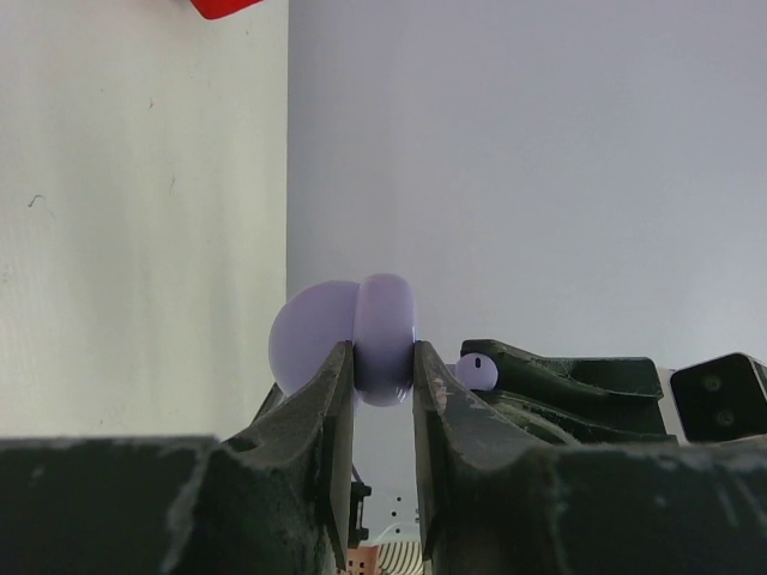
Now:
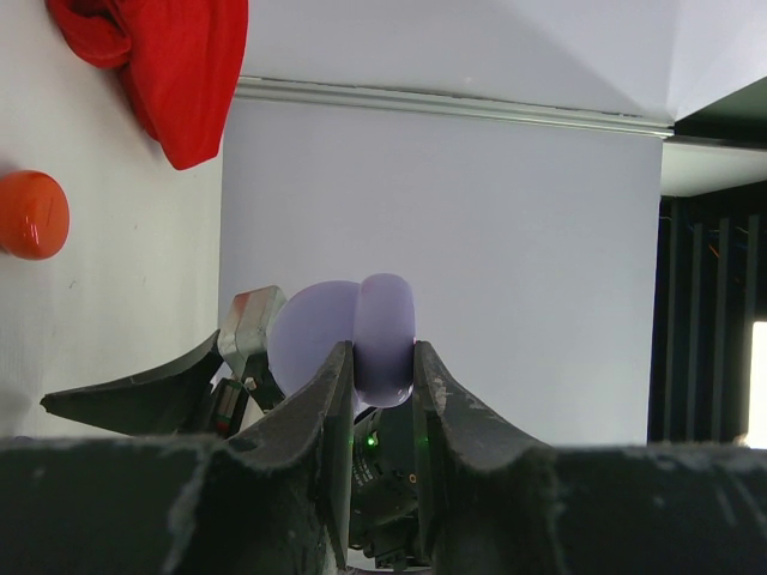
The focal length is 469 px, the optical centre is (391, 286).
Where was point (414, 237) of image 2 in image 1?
[524, 119]
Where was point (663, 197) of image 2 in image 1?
out of view
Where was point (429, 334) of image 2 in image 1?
[530, 242]
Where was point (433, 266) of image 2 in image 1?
[544, 158]
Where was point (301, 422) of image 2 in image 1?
on the gripper
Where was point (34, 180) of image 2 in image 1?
out of view
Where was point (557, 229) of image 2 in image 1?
[722, 112]
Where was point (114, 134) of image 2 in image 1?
out of view
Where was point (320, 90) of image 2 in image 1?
out of view
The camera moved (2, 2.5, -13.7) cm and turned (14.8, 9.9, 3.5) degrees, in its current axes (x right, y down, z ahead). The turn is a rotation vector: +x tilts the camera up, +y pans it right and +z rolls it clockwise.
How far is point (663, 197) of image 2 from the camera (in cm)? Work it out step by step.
Same point in image 1: out of view, so can't triangulate
Estimated depth ≈ 223.4 cm
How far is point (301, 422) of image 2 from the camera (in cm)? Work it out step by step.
Same point in image 1: it moves with the camera, so can't triangulate
Estimated depth ≈ 8.4 cm
